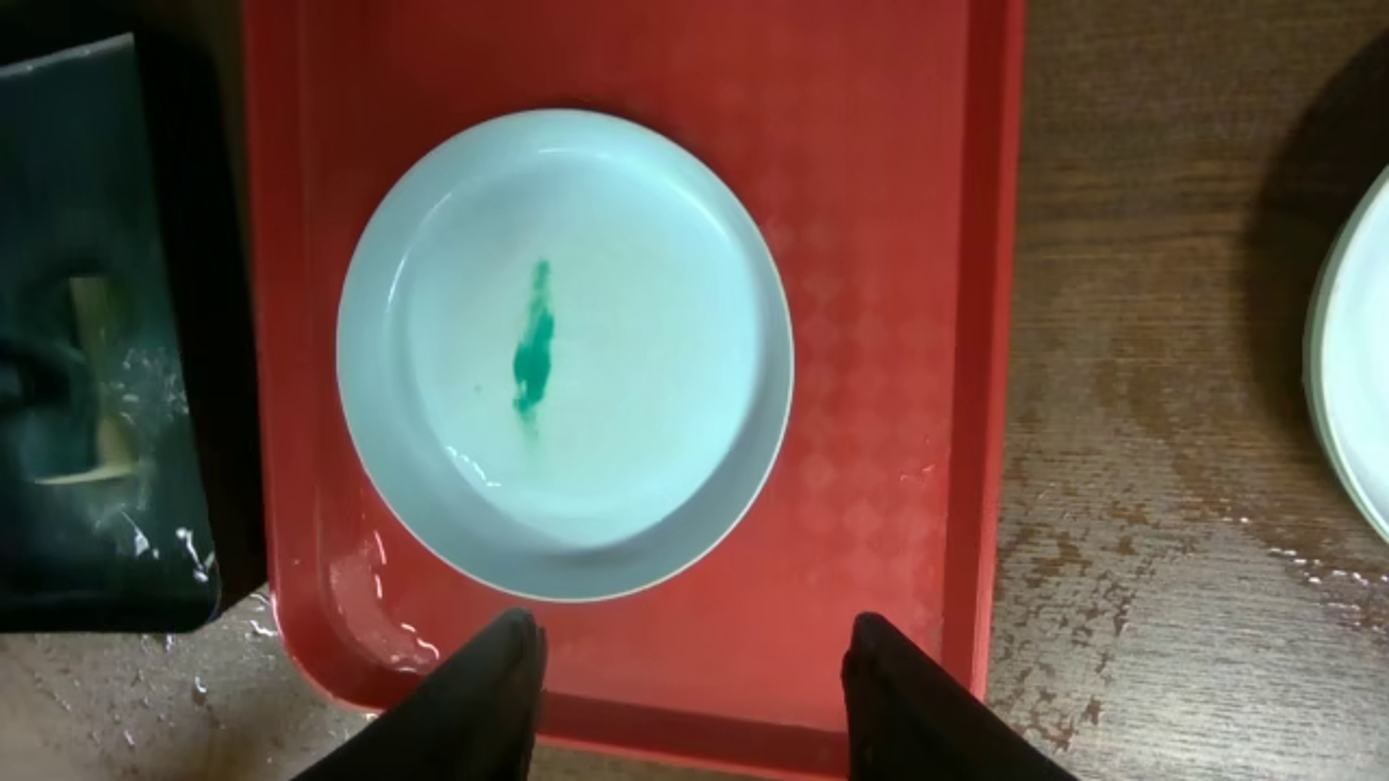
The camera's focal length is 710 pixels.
Which horizontal direction does the tray at (x=882, y=131) take toward the smeared plate at (x=563, y=346) in this image, right or left?
Answer:
left
Is the smeared plate at (x=563, y=346) too wide to fit in a gripper that opens to 30 cm?
Answer:
no
Please state whether the tray at (x=882, y=131) is down or up from the smeared plate at (x=563, y=346) in the image frame.
Answer:
up
